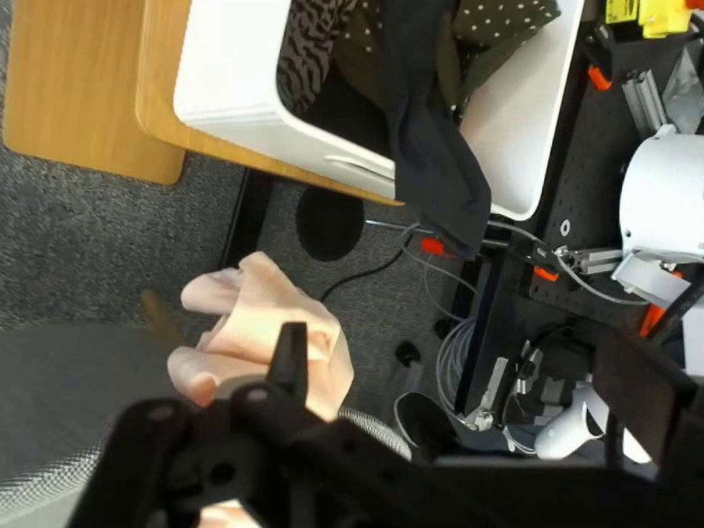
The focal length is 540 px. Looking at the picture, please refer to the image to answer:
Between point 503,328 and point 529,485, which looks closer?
point 529,485

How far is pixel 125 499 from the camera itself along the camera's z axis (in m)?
0.08

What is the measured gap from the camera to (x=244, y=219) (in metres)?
1.12

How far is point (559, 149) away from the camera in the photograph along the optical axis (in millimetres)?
585

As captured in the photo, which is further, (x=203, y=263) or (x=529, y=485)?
(x=203, y=263)

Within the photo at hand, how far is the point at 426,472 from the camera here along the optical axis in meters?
0.09

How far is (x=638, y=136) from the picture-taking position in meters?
0.67

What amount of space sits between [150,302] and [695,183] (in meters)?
0.85

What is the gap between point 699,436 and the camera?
94mm

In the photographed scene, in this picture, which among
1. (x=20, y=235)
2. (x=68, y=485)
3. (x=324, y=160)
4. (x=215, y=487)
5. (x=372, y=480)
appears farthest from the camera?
(x=20, y=235)

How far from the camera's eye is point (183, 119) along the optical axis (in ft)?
1.26

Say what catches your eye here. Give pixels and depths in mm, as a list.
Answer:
- shirt (284, 309): 312 mm
- dark garment (438, 160): 376 mm
- bin (232, 72): 317 mm

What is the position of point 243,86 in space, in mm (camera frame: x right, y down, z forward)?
(-62, -101, 306)

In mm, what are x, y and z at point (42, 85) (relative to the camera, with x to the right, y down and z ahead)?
(-458, -264, 799)

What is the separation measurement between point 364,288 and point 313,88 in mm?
1010

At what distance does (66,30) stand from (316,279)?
28.65 inches

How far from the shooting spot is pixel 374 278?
143.4 centimetres

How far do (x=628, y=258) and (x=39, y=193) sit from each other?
898 millimetres
